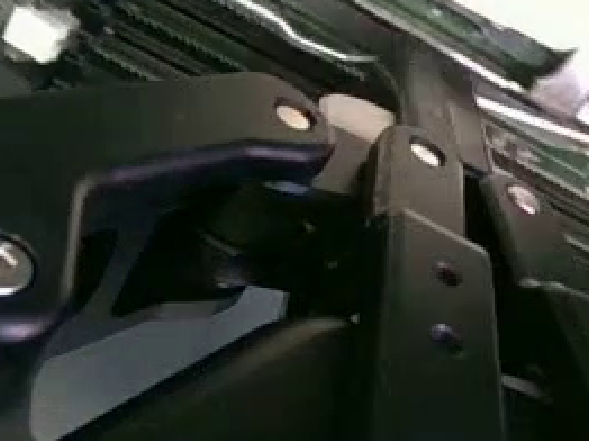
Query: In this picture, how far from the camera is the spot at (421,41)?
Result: Somewhere near 15.7 centimetres.
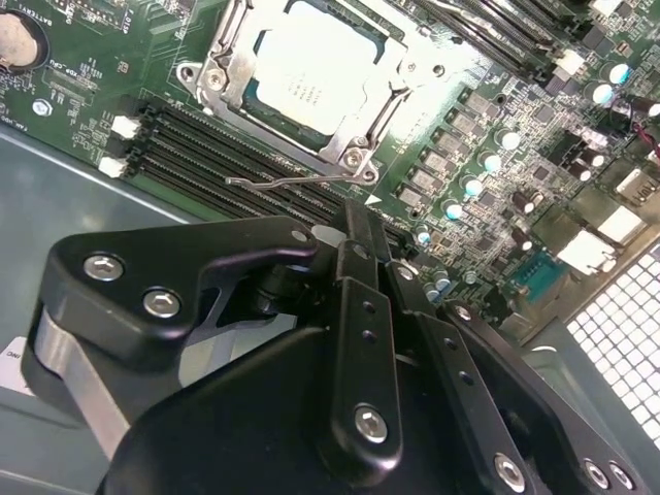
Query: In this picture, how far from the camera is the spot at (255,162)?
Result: Somewhere near 19.8 centimetres.
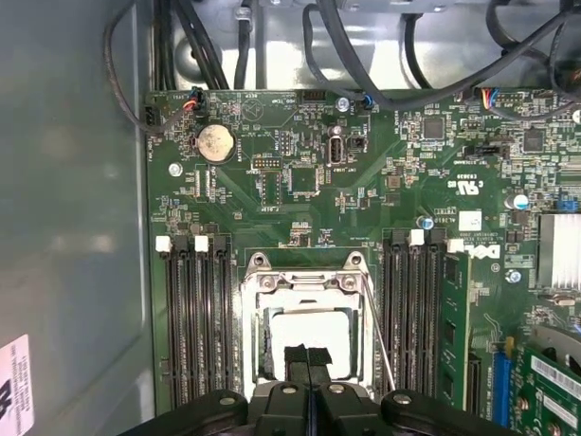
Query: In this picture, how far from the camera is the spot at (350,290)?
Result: Somewhere near 21.5 centimetres.
